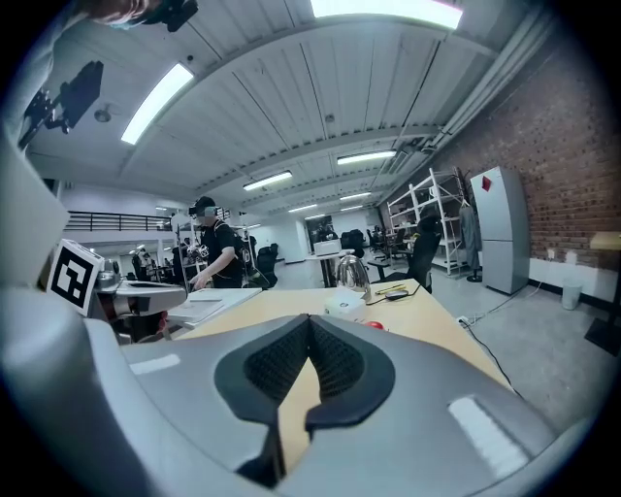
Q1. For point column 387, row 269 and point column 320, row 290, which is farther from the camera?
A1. Point column 387, row 269

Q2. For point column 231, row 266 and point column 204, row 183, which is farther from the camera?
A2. Point column 204, row 183

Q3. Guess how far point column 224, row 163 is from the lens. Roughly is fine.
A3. 2.5 meters

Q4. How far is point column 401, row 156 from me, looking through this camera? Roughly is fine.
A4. 2.8 meters

